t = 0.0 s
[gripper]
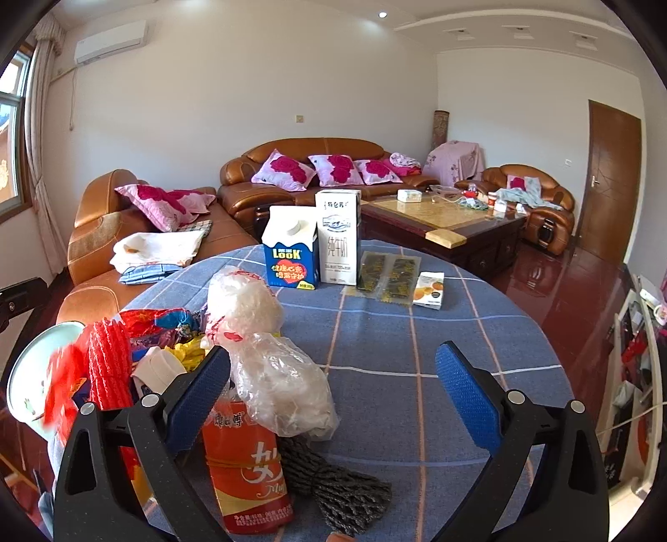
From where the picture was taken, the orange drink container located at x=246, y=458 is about 11 cm away.
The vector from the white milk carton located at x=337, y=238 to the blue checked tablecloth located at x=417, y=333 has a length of 16 cm.
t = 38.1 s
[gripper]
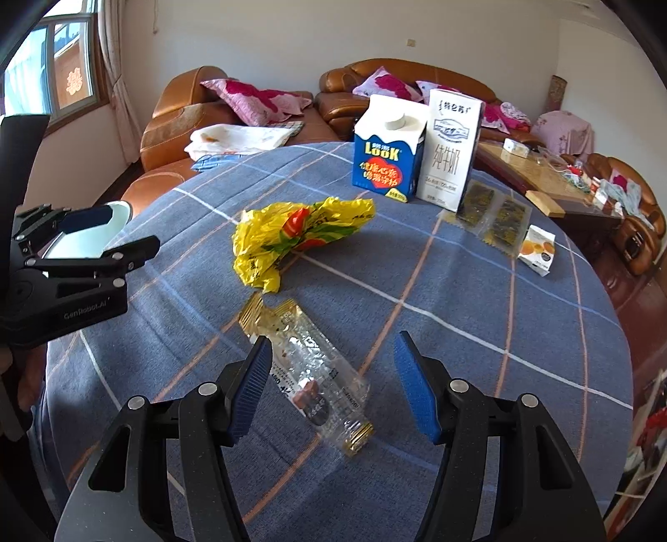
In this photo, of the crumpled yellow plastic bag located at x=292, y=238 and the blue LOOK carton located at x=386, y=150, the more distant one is the blue LOOK carton.
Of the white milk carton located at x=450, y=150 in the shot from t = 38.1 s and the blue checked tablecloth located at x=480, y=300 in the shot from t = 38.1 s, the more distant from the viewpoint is the white milk carton.
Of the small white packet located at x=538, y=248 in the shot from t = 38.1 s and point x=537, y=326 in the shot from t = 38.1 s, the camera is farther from the small white packet located at x=538, y=248 in the shot from t = 38.1 s.
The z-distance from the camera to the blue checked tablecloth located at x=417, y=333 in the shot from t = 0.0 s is 27 cm.
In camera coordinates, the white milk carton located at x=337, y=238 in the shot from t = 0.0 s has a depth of 34 cm.
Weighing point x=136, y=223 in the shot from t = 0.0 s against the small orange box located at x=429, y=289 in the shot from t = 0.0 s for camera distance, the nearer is the small orange box located at x=429, y=289 in the shot from t = 0.0 s.
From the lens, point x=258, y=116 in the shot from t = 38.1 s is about 118 cm away.
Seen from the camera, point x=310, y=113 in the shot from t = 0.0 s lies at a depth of 257 cm.
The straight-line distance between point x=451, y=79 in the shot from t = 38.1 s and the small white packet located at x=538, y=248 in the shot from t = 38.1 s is 270 cm.
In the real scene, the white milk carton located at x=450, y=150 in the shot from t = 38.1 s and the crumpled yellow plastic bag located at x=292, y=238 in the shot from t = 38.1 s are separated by 19 cm, point to point.
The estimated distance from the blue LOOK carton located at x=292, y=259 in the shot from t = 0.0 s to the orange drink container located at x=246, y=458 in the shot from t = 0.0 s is 27 cm.
